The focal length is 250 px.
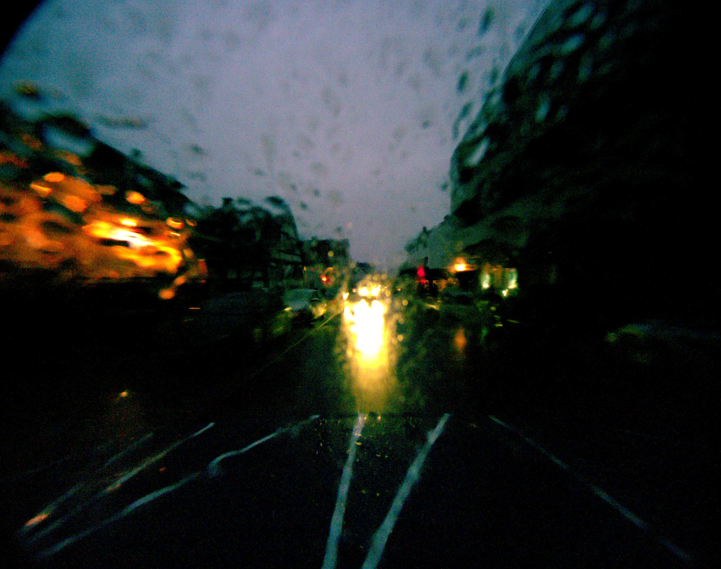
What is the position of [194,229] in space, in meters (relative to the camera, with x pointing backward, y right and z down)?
(-11.30, -7.49, -2.57)

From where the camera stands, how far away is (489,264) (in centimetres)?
1683

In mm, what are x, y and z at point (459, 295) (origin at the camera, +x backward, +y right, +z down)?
(-25975, 9968, 829)

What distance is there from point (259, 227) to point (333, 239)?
36973 millimetres

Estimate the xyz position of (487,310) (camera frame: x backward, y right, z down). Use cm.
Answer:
(-1568, 779, 143)

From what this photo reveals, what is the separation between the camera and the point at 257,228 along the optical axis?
19.7m

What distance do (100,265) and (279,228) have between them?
42.7ft

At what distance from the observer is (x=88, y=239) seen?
8119 millimetres

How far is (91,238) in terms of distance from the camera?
818 centimetres

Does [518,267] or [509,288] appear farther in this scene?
[509,288]

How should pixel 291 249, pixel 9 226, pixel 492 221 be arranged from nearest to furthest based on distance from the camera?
pixel 9 226, pixel 492 221, pixel 291 249

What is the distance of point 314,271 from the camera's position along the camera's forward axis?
5269 centimetres

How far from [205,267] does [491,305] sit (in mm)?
16521

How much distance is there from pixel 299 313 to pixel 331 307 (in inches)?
385

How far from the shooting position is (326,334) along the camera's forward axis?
896 centimetres

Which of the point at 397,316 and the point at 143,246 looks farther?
the point at 397,316

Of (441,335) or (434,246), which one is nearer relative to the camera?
(441,335)

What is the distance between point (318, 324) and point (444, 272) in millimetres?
31819

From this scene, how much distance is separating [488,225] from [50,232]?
16.8 m

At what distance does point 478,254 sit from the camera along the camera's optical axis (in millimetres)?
14844

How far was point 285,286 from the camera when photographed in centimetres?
2209

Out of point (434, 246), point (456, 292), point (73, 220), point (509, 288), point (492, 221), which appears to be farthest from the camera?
point (434, 246)

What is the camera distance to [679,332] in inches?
148
